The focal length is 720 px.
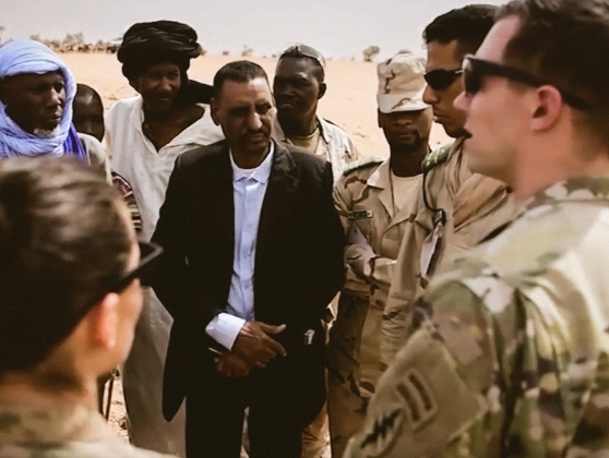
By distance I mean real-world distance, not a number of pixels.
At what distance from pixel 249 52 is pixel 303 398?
119ft

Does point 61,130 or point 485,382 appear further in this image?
point 61,130

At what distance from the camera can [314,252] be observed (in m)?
2.98

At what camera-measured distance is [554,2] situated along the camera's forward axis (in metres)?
1.27

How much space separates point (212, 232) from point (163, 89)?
1.06m

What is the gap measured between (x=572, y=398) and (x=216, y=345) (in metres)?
1.92

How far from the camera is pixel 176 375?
9.99 feet

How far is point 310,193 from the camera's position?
116 inches

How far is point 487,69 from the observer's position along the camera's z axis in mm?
1345

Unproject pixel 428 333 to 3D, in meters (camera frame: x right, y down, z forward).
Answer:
(0.20, 0.16, 1.15)

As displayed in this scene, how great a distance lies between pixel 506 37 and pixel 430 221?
112 cm

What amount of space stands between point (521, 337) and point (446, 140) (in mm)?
15260

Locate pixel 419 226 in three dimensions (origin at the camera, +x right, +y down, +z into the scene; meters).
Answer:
(0.39, -0.01, 2.45)

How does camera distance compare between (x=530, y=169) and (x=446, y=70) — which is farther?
(x=446, y=70)

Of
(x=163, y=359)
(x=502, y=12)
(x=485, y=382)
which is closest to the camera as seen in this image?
(x=485, y=382)

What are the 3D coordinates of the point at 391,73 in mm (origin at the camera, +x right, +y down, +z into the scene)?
(372, -667, 3086)

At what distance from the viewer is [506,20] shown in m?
1.35

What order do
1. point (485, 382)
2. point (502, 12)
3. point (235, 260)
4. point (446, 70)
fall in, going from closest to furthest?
1. point (485, 382)
2. point (502, 12)
3. point (446, 70)
4. point (235, 260)

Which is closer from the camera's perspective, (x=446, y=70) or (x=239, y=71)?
(x=446, y=70)

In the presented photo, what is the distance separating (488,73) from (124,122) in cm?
269

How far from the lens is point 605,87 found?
49.1 inches

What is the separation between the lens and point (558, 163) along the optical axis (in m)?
1.26

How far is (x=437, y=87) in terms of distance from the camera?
240 centimetres
